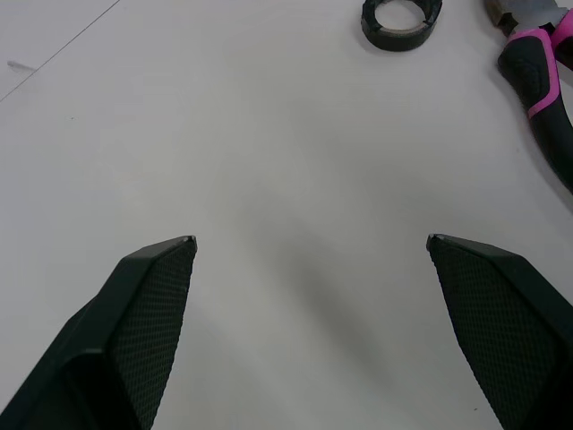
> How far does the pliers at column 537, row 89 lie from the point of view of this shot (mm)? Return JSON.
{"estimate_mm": 167}
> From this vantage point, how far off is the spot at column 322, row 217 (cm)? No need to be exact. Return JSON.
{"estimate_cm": 17}
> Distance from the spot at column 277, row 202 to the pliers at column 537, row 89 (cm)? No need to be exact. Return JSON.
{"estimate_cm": 14}
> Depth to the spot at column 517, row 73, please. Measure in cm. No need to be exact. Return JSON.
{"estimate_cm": 17}
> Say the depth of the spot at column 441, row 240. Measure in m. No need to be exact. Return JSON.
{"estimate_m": 0.09}
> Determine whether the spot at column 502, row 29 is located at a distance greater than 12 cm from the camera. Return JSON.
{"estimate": true}
